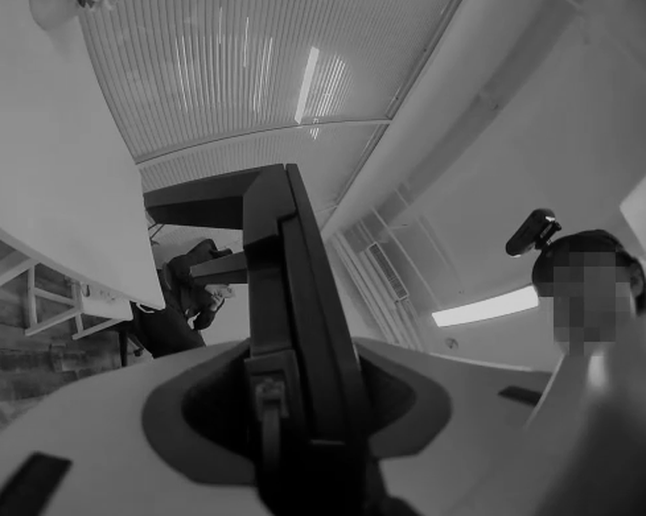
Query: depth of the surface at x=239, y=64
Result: It's roughly 1.5 ft from the lens.
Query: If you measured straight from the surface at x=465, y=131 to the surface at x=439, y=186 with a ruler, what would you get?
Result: Estimated: 2.2 ft.
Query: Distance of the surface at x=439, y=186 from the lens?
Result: The surface at x=439, y=186 sits about 6.8 ft away.
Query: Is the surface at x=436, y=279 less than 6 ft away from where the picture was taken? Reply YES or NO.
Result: NO.
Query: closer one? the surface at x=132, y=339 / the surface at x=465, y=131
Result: It's the surface at x=132, y=339.
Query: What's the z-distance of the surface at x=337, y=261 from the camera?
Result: 10.6 ft from the camera.
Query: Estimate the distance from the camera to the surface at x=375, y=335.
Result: It's 9.8 ft away.
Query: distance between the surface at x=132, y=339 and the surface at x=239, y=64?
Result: That's roughly 6.1 ft.
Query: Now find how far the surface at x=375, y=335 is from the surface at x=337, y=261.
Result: Roughly 4.2 ft.
